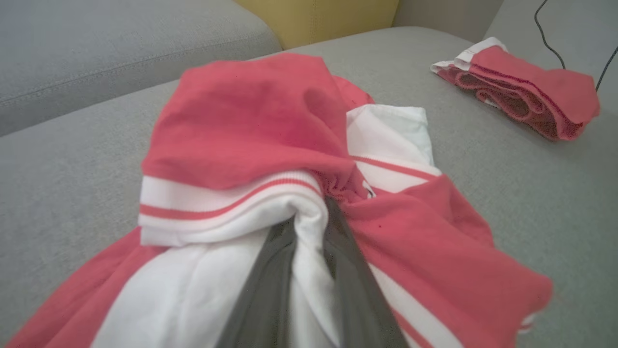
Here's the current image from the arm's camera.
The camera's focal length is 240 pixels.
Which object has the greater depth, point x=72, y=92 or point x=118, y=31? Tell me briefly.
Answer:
Farther: point x=118, y=31
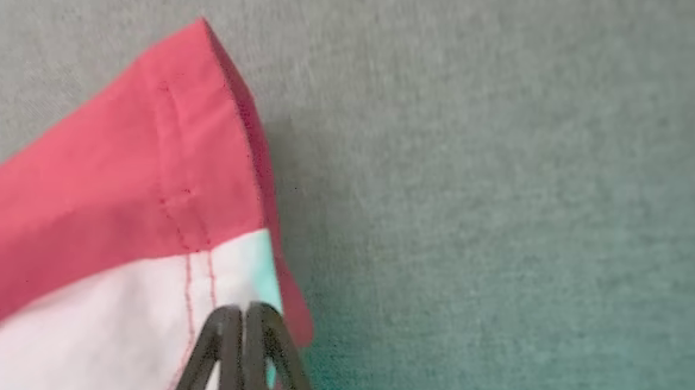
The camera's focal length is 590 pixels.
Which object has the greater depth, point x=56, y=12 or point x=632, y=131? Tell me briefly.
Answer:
Farther: point x=56, y=12
